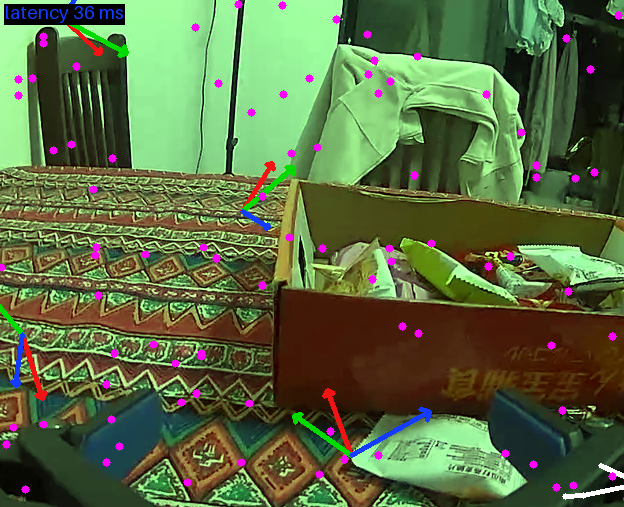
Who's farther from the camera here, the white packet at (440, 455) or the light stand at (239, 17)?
The light stand.
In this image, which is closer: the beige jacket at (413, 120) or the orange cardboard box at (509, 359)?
The orange cardboard box.
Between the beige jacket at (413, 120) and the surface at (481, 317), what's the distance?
108.3 cm.
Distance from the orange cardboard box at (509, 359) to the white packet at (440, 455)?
6.4 cm.
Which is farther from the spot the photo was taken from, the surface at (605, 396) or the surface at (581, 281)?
The surface at (581, 281).
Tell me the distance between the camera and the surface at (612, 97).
337.2 cm.
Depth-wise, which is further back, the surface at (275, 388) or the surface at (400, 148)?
The surface at (400, 148).
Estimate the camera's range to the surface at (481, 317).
23.4 cm.
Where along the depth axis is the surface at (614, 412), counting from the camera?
26.6 cm.
